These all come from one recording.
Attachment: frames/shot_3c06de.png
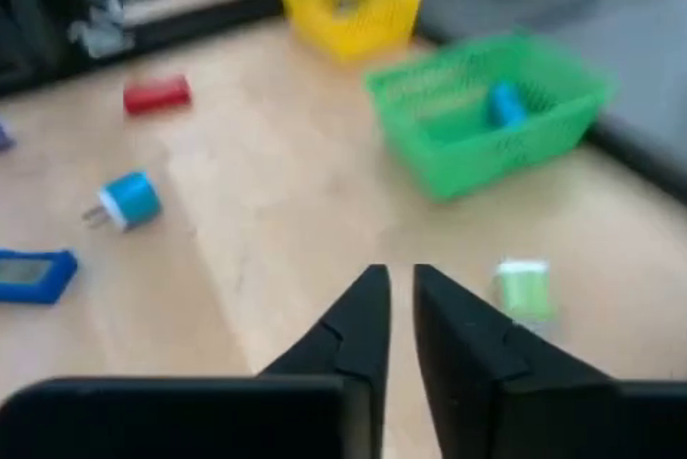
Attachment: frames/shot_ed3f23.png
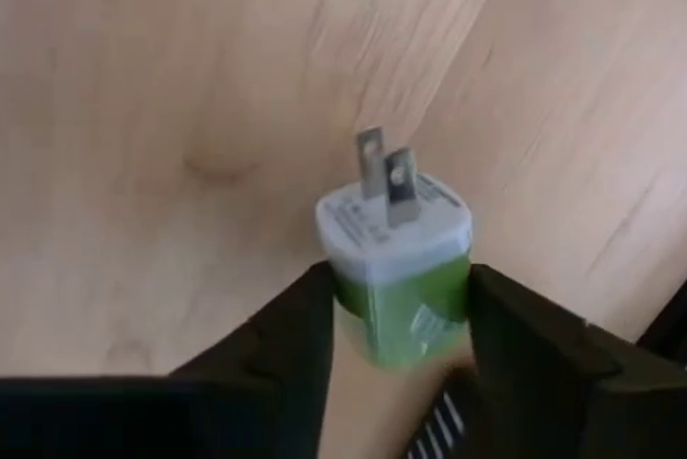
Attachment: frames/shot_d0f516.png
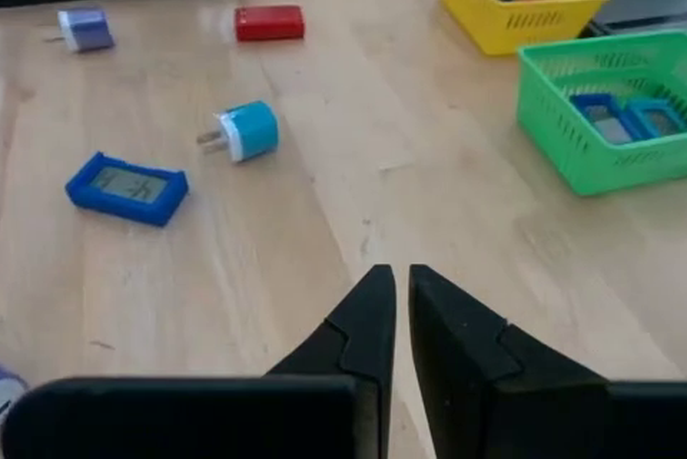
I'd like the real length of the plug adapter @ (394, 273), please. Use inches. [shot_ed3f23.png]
Maybe 2.0 inches.
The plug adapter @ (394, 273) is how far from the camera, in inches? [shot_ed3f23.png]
I'd estimate 3.5 inches.
